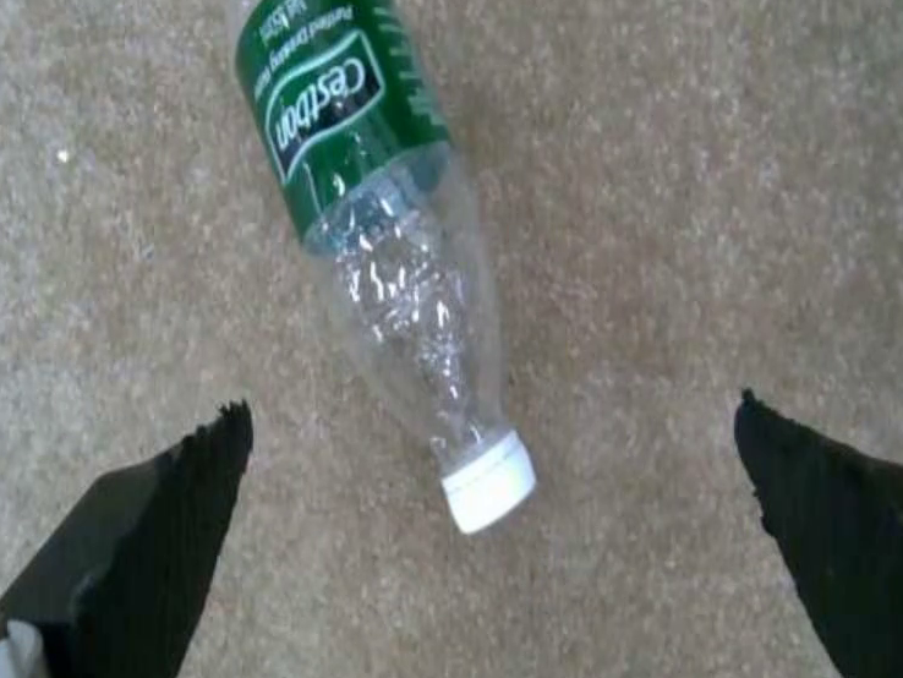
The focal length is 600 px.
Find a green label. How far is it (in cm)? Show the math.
Pixel: (343, 104)
Edges: (257, 125), (417, 61)
Size in the image = sqrt((417 - 257)^2 + (125 - 61)^2) = 172 px
True size ≈ 5.8 cm
Distance from the camera = focal length * true size / size in the image = 600 * 5.8 / 172 = 20.2 cm
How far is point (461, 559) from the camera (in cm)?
25.4
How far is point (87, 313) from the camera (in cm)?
27.0
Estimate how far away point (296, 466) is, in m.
0.261
